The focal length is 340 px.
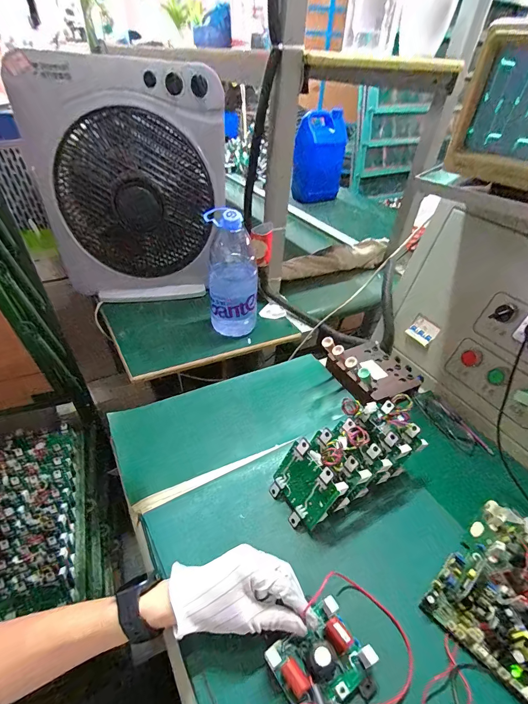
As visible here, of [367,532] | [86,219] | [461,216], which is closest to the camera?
[367,532]

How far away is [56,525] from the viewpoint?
2.150 feet

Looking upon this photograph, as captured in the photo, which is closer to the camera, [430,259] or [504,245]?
[504,245]

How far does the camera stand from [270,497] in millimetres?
437

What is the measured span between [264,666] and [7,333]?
771 mm

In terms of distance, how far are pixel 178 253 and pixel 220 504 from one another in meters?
0.676

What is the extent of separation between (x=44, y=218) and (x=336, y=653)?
1.289 meters

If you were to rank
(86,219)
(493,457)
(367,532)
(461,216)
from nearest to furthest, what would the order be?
1. (367,532)
2. (493,457)
3. (461,216)
4. (86,219)

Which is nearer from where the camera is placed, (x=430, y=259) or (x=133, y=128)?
(x=430, y=259)

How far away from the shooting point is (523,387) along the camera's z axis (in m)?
0.503

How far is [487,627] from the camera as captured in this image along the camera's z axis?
31.6 centimetres

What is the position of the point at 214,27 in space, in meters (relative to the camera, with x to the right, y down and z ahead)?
(-0.207, -1.307, 1.631)

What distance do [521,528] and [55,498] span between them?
860 millimetres

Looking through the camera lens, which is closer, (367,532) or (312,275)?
(367,532)

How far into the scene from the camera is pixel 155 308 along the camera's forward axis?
2.895 feet

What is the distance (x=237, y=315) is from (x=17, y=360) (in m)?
0.514

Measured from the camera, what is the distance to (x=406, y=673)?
0.287 m

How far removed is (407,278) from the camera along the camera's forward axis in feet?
2.190

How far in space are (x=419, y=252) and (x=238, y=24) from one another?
147.5cm

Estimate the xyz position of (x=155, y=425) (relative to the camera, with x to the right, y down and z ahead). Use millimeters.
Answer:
(-181, 129, 550)

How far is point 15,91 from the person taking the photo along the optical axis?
0.738 m

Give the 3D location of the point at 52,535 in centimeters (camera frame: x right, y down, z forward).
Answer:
(-43.5, 38.2, 63.7)

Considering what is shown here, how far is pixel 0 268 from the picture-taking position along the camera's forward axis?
0.658m
